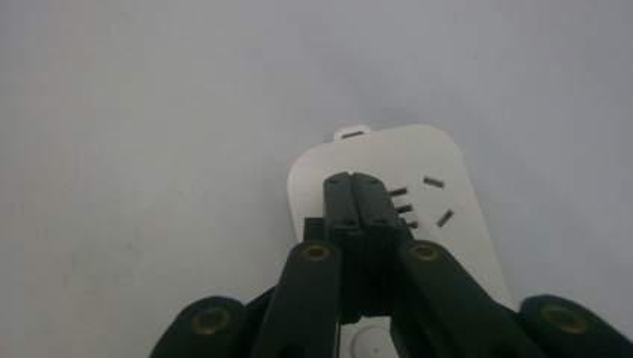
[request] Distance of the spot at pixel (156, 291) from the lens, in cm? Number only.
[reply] 14
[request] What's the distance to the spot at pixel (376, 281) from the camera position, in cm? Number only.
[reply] 7
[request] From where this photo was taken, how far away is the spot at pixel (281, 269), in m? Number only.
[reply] 0.14
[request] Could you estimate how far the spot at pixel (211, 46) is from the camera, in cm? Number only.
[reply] 16
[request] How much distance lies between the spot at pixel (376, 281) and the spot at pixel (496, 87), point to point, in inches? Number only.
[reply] 5
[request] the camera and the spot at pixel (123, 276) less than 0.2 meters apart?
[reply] Yes
